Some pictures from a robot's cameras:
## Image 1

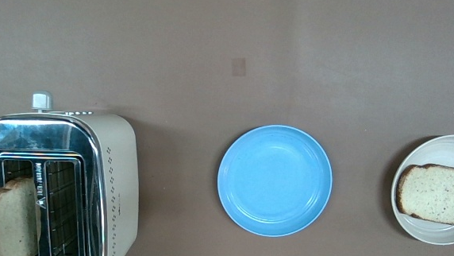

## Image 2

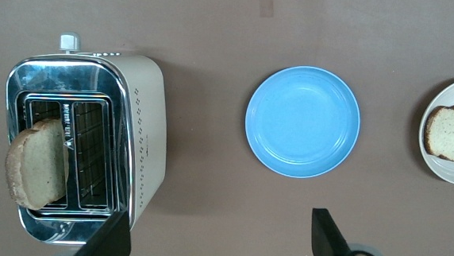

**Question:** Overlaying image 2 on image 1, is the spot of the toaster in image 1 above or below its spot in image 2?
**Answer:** below

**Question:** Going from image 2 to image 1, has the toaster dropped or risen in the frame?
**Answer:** dropped

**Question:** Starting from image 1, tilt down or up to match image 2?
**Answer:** down

